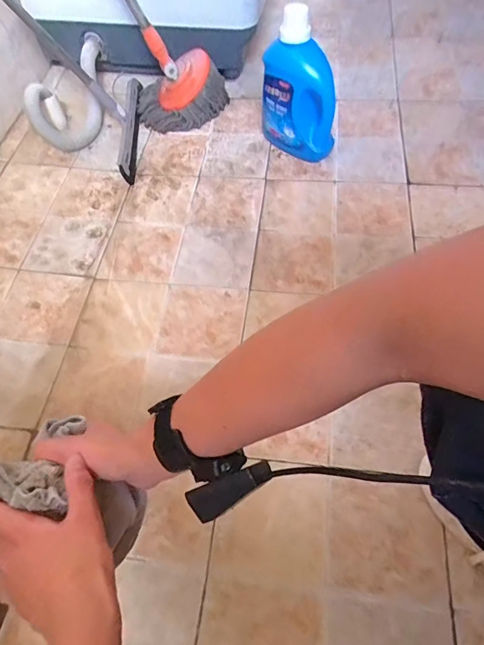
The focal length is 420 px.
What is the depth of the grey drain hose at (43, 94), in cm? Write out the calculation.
Opposite edges: (86, 33), (85, 147)
Real size: about 27.8 cm
Size in pixels = sqrt((86 - 85)^2 + (147 - 33)^2) = 114 px
Depth = focal length * real size / size in pixels = 420 * 27.8 / 114 = 102.4 cm
